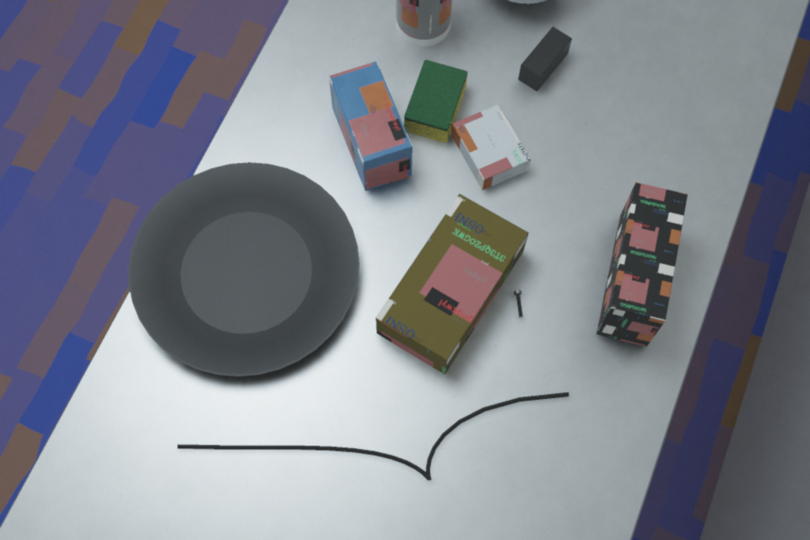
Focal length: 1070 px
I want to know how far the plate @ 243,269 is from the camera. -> 1.24 m
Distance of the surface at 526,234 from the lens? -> 1.20 m
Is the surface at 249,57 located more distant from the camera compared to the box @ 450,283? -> yes
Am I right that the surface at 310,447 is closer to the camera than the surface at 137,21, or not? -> yes
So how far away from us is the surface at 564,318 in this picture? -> 1.23 m
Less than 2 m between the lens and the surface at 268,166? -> yes
